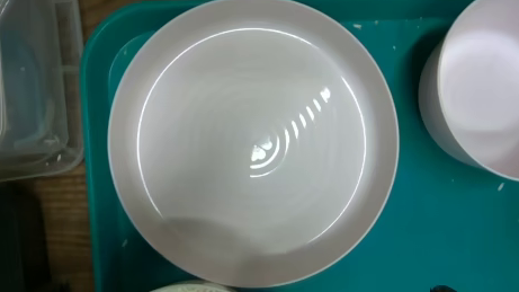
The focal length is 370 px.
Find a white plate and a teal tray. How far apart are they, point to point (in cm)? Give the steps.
White plate: at (253, 135), depth ≈ 25.1 cm
Teal tray: at (493, 241), depth ≈ 26.4 cm
Difference across the image ≈ 19.1 cm
Depth difference = 26.4 - 25.1 = 1.3 cm
Straight-line distance = √(difference across the image² + depth difference²) = √(19.1² + 1.3²) = 19.1 cm
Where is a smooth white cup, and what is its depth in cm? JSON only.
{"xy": [513, 96], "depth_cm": 25.9}
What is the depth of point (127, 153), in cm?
23.8
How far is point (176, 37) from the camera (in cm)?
23.5
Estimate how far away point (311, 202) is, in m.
0.253
